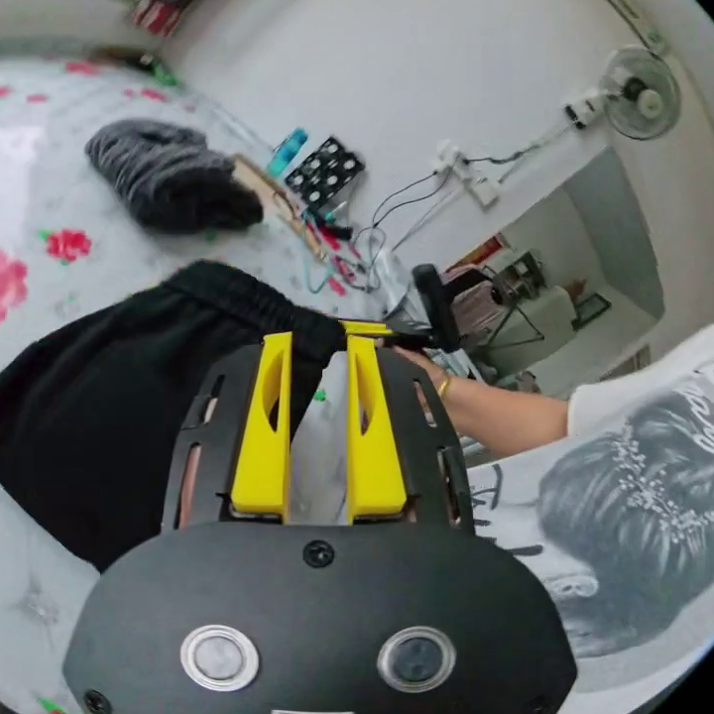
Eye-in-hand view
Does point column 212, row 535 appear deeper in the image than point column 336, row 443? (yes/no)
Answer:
No
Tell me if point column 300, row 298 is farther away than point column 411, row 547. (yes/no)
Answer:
Yes
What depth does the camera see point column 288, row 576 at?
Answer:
Approx. 4.4 centimetres
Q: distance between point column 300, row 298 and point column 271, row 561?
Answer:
Approx. 67.0 centimetres
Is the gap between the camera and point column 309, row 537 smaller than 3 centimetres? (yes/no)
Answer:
No
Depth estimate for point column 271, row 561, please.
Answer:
Approx. 4.5 centimetres
